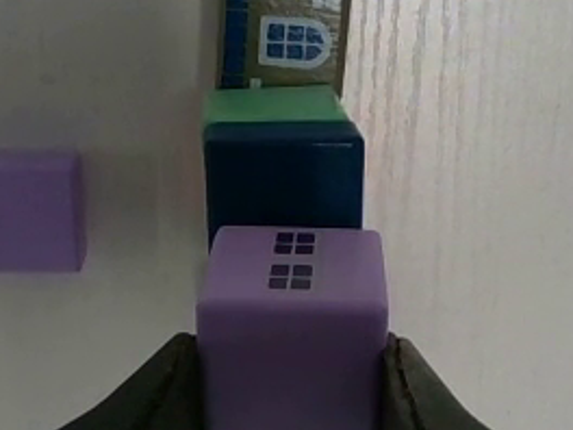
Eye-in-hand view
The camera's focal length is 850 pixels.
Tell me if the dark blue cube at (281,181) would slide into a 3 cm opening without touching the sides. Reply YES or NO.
YES
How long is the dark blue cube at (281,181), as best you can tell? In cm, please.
2.9 cm
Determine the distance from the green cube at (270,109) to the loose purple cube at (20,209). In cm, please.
8.1 cm
